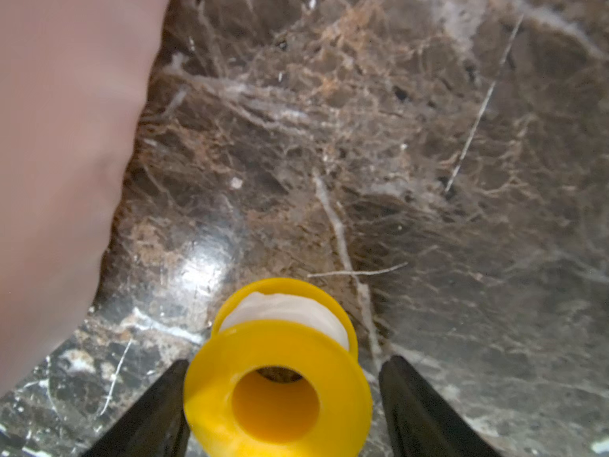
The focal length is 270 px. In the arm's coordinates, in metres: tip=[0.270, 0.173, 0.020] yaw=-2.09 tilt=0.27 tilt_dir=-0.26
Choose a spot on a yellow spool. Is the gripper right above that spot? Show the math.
Yellow spool: pixel (251, 418)
Going straight down, the gripper lands at: (292, 350)
Offset right in the picture: about -0.012 m
Offset up in the picture: about -0.008 m
Picture right, in the arm's axes = (cos(yaw), sin(yaw)) = (cos(-2.09), sin(-2.09)) = (-0.496, -0.868)
Picture up, in the arm's axes = (-sin(yaw), cos(yaw)) = (0.868, -0.496)
Move = offset right * picture right + offset up * picture up = -0.012 * (-0.496, -0.868) + (-0.008) * (0.868, -0.496) = (-0.001, 0.014) m
Goal = tip + move = (0.270, 0.173) + (-0.001, 0.014) = (0.269, 0.187) m
Length of the move = sqrt((-0.001)^2 + 0.014^2) = 0.014 m
Lined up (within 0.02 m)? 0.014 < 0.02, so yes
